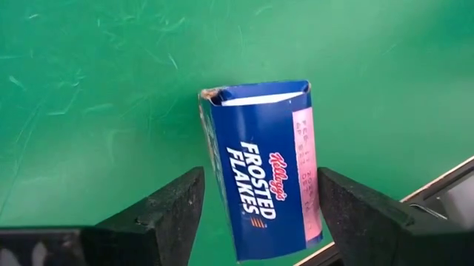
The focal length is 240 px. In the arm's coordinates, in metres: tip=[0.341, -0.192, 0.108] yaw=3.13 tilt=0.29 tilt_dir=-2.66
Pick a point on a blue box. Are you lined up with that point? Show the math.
Blue box: at (261, 170)
Where the gripper would land: (261, 177)
Error right in the image: about -0.007 m
Error up in the image: about 0.011 m
Image right, in the arm's axes = (cos(yaw), sin(yaw)) = (cos(3.13), sin(3.13)) = (-1.000, 0.012)
Image up, in the arm's axes = (-sin(yaw), cos(yaw)) = (-0.012, -1.000)
Move = error right * image right + error up * image up = -0.007 * (-1.000, 0.012) + 0.011 * (-0.012, -1.000) = (0.007, -0.011) m
New position = tip + move = (0.341, -0.192) + (0.007, -0.011) = (0.348, -0.203) m
Distance to move = sqrt(0.007^2 + (-0.011)^2) = 0.013 m
Lined up (within 0.02 m)? 0.013 < 0.02, so yes
